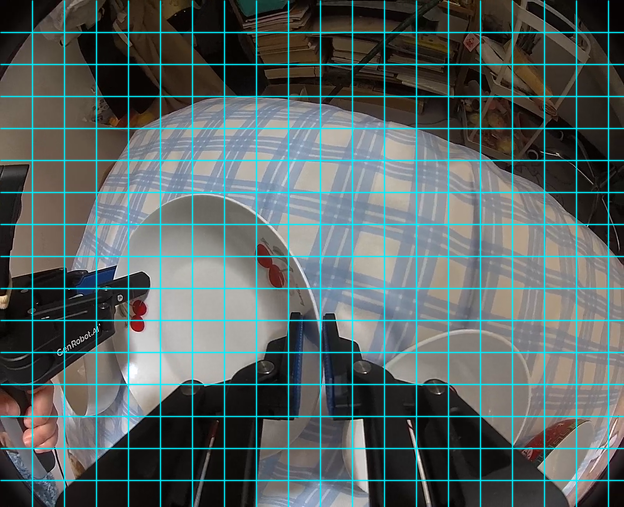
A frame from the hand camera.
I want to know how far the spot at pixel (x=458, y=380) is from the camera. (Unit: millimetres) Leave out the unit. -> 118
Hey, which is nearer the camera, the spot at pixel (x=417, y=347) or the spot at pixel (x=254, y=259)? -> spot at pixel (x=417, y=347)
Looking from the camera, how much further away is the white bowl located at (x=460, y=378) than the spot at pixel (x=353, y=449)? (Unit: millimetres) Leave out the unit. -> 22
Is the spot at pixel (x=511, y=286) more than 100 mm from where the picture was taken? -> Yep
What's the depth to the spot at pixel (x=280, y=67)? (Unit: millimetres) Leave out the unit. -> 621
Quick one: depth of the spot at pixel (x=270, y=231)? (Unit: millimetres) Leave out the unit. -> 132
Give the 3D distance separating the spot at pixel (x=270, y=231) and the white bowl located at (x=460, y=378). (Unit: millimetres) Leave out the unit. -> 150
